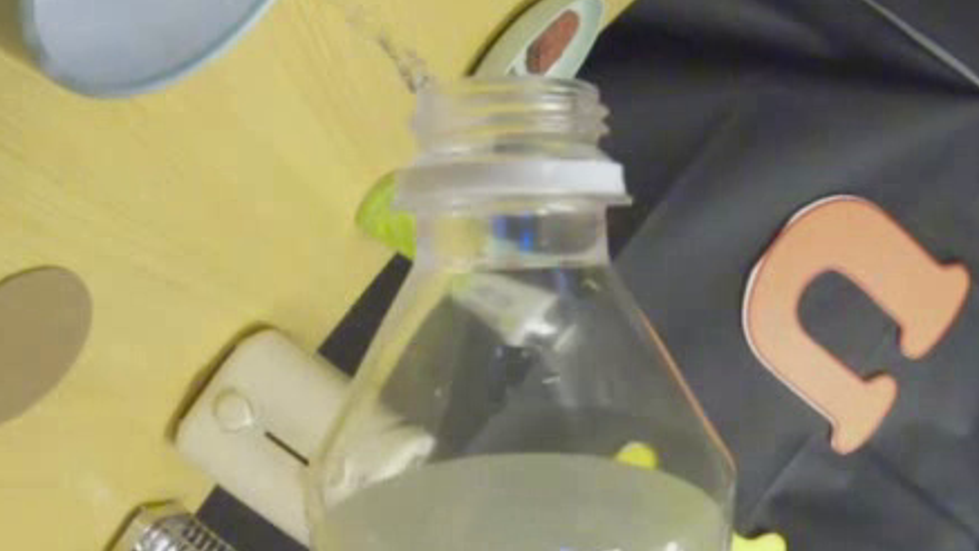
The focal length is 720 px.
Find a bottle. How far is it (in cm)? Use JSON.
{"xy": [518, 478], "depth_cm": 9.8}
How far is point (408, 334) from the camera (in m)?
0.108
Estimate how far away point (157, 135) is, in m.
0.341
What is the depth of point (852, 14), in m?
0.796
